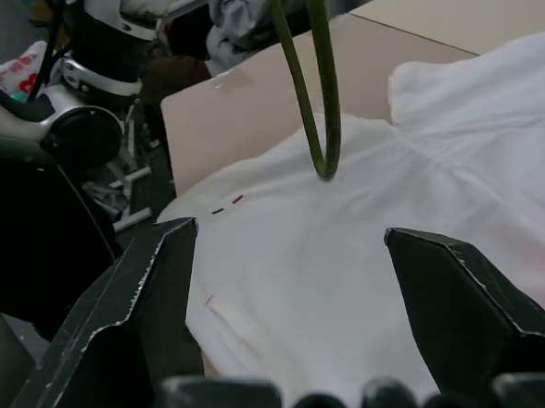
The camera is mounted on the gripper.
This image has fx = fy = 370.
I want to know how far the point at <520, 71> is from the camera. ~0.353 m
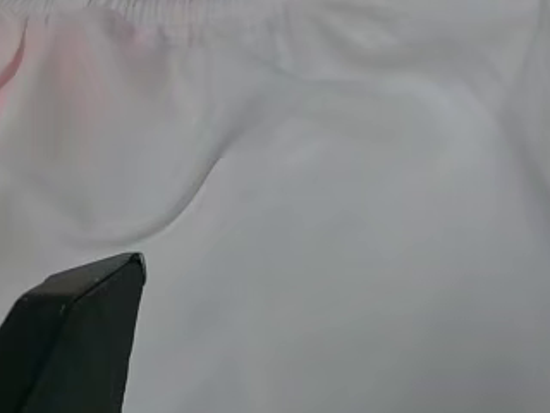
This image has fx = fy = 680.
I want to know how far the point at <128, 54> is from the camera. ~0.268 m
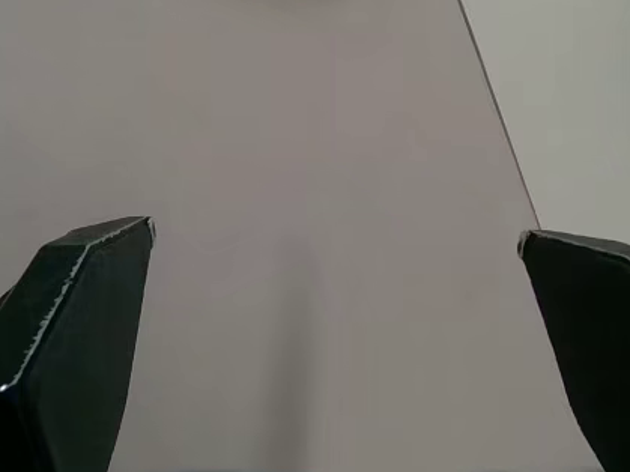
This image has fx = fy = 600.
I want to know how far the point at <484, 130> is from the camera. ~0.303 m
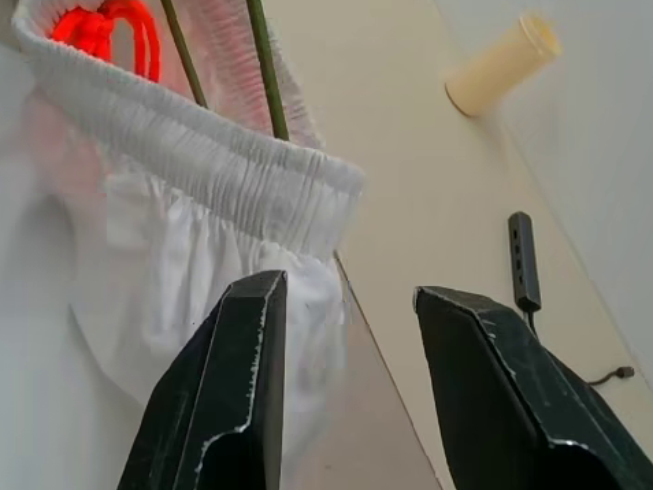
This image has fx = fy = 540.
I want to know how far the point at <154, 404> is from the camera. ~0.065 m
